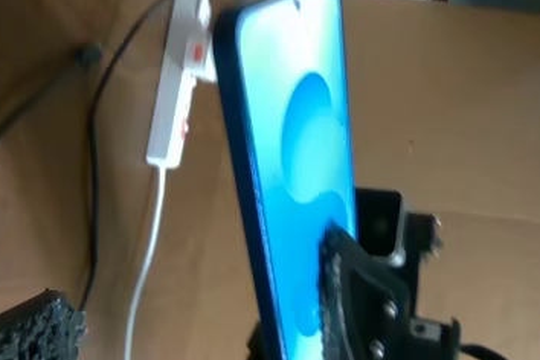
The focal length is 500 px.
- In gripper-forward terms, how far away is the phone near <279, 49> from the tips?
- roughly 71 mm
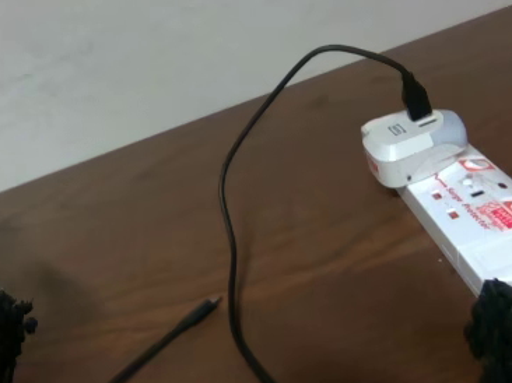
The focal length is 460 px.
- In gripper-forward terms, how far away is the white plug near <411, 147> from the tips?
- roughly 236 mm
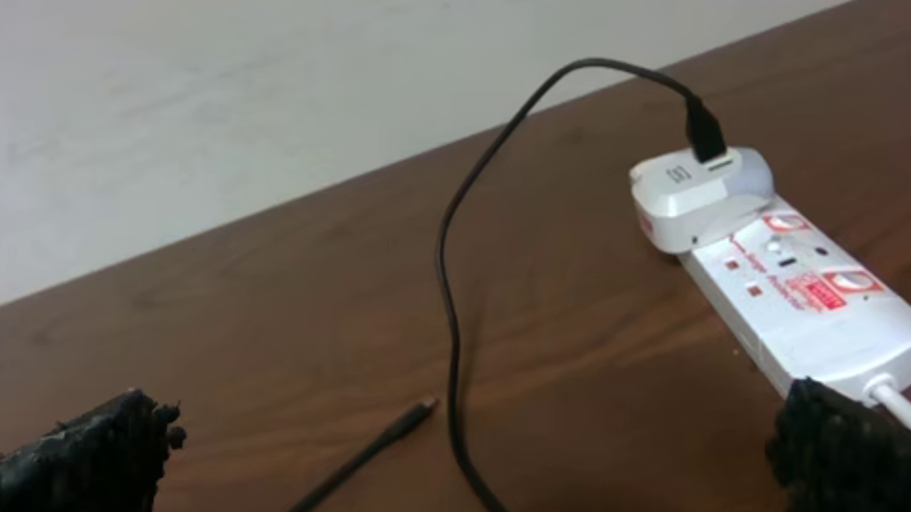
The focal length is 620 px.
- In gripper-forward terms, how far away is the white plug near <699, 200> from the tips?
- roughly 236 mm
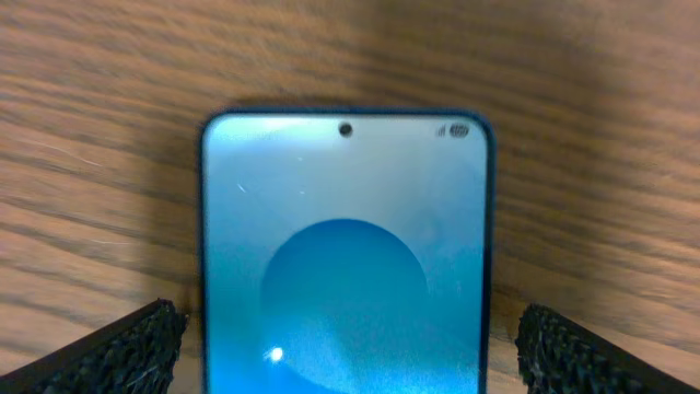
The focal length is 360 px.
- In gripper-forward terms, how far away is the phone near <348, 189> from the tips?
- roughly 11 mm
